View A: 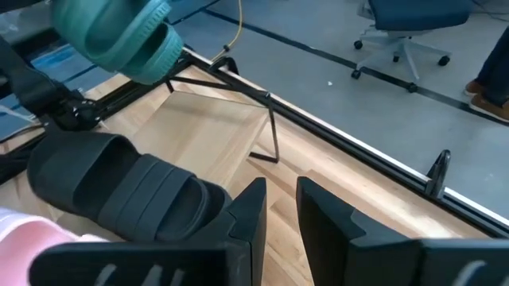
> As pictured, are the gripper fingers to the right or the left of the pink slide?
right
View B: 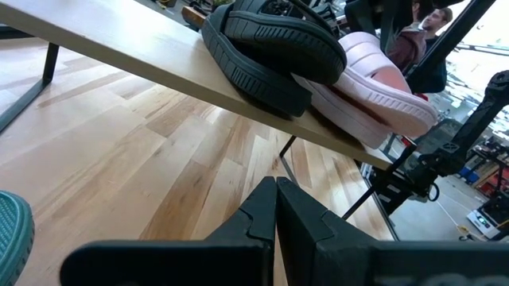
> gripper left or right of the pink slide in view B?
left
